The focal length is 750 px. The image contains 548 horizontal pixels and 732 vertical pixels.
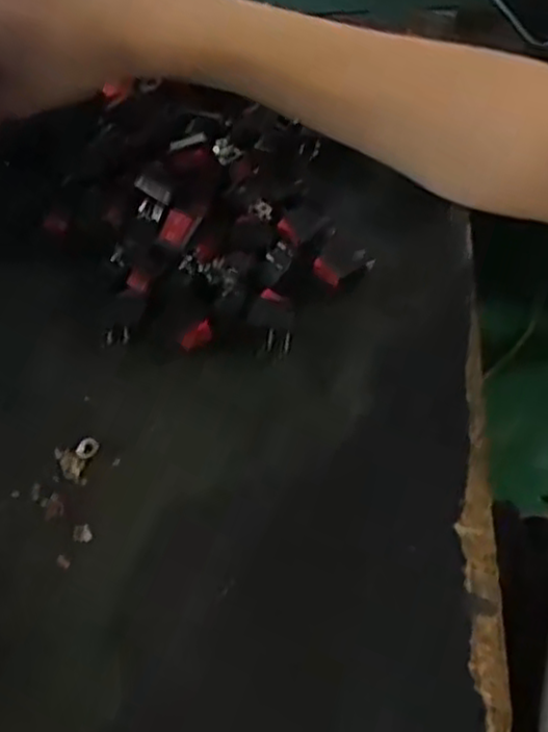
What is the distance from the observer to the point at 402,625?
275 millimetres

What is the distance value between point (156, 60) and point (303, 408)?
0.154m

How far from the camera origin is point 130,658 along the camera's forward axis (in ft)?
0.902

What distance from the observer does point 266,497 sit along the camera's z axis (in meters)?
0.289

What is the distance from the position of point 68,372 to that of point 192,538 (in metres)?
0.093

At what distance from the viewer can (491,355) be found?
102.1 centimetres

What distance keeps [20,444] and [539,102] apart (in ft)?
0.883

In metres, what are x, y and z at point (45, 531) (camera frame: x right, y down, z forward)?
(-0.087, 0.063, 0.299)

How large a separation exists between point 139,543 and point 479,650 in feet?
0.416

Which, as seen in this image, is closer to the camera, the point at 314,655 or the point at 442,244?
the point at 314,655

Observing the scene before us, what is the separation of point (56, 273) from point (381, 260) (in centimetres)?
14.7

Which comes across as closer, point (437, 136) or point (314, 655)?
point (314, 655)

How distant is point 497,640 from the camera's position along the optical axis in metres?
0.260

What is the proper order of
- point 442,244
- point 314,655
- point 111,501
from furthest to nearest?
point 442,244 > point 111,501 > point 314,655

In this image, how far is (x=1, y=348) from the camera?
33.7 cm

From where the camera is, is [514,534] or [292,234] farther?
[514,534]

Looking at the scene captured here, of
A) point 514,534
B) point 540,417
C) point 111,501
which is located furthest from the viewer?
point 540,417

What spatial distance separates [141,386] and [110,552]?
6.6cm

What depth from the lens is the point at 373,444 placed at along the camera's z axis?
0.953ft

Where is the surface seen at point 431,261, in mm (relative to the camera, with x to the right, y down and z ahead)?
(70, -46, 328)

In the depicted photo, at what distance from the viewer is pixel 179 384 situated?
0.314 m

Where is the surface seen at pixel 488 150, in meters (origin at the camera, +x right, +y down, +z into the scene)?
(0.098, -0.098, 0.334)

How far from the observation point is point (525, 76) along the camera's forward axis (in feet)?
1.064
